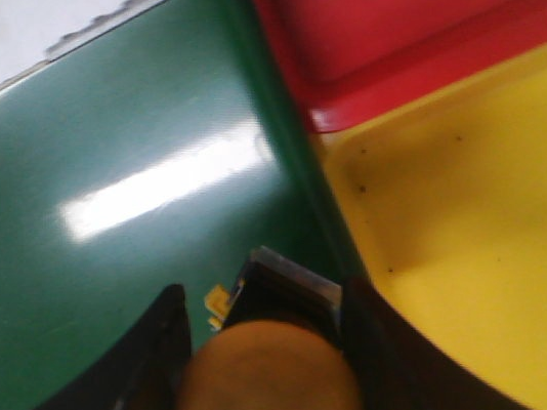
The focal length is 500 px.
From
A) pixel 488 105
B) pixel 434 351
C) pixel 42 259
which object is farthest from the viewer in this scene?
pixel 488 105

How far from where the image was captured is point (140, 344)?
0.087 metres

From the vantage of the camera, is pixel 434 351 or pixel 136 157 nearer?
pixel 434 351

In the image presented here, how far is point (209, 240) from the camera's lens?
198 mm

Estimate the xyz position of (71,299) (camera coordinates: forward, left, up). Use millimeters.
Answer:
(208, 83, -39)

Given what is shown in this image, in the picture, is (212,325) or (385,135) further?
(385,135)

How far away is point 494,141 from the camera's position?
24.5cm

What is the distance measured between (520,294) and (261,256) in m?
0.161

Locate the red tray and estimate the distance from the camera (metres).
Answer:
(396, 22), 0.240 metres

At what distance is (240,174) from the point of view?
19.2 cm

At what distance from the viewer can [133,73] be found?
0.619ft

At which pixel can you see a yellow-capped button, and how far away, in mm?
(280,292), 133 mm

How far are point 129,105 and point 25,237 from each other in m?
0.071

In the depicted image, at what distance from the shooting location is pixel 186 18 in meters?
0.183

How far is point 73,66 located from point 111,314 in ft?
0.327

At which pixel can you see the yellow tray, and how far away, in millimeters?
[478,238], 254 millimeters

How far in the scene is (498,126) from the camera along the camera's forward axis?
244mm

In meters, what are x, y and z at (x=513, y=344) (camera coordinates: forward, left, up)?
(0.260, -0.119, -0.069)

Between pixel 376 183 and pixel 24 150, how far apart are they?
0.530 ft

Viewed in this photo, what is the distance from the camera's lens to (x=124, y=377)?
77 millimetres
